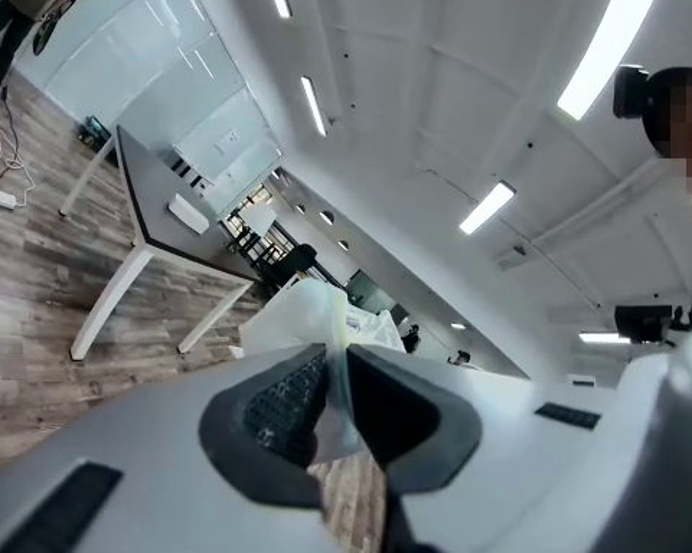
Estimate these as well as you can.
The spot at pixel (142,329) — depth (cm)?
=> 101.7 cm
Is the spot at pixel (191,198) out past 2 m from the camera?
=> no
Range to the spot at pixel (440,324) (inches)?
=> 224.7 in
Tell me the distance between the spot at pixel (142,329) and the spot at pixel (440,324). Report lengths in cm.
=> 609.0 cm
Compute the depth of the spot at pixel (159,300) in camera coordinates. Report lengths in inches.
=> 51.9 in
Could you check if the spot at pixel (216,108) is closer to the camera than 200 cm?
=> no
